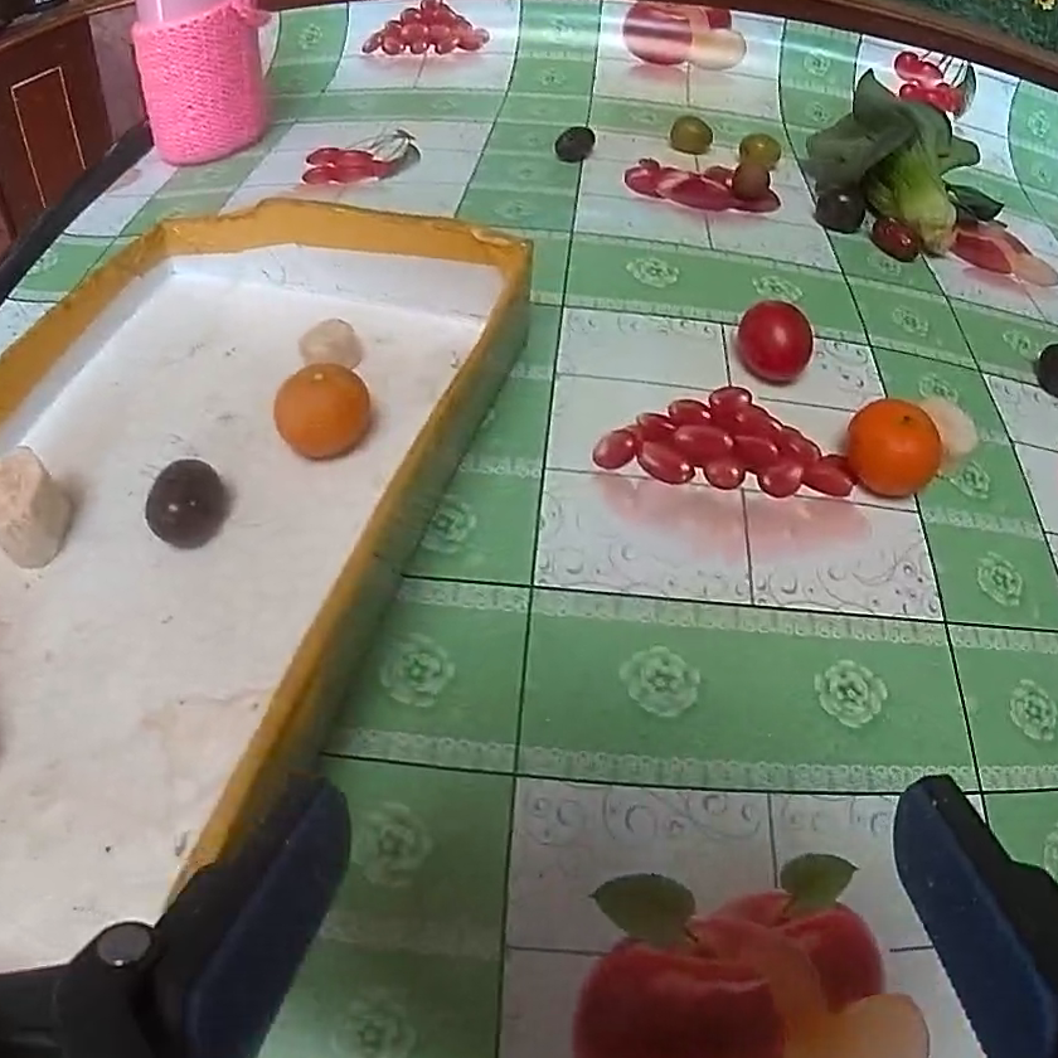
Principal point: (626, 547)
> What is the position of the pink knitted jar expressed in the camera frame? Axes: x right, y down, z forward. Answer in cm.
(-23.8, -28.4, 32.3)
